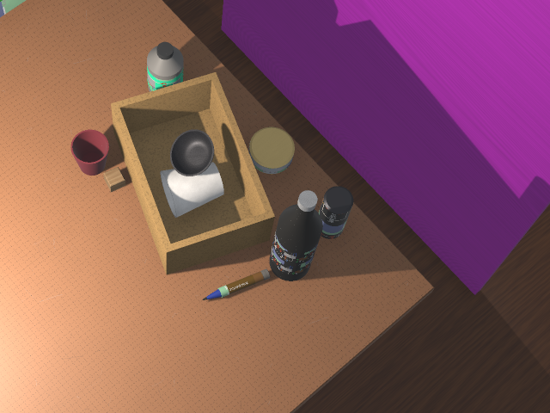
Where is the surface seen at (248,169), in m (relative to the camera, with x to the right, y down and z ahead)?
(-0.046, -0.066, 2.066)

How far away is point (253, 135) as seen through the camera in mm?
2188

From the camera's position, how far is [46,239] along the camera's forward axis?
6.927 ft

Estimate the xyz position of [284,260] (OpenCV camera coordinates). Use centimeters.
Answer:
(1.7, 9.3, 202.9)

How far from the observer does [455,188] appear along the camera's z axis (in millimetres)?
2638

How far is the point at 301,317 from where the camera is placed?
82.57 inches

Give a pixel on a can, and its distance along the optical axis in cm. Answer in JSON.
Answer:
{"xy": [271, 150], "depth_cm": 217.7}

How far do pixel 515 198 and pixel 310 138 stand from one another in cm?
74.1

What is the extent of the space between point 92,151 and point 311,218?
49.4 cm

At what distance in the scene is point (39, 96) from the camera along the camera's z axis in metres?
2.216

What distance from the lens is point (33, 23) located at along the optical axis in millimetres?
2274

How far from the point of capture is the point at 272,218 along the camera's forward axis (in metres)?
2.044

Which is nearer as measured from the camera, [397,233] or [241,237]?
[241,237]

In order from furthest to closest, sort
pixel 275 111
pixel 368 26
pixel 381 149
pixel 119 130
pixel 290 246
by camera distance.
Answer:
pixel 275 111 → pixel 381 149 → pixel 368 26 → pixel 119 130 → pixel 290 246

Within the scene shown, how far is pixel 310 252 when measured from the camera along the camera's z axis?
199.9cm

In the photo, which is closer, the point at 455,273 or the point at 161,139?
the point at 161,139

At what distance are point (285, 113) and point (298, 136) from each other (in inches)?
2.92

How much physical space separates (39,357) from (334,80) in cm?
109.3
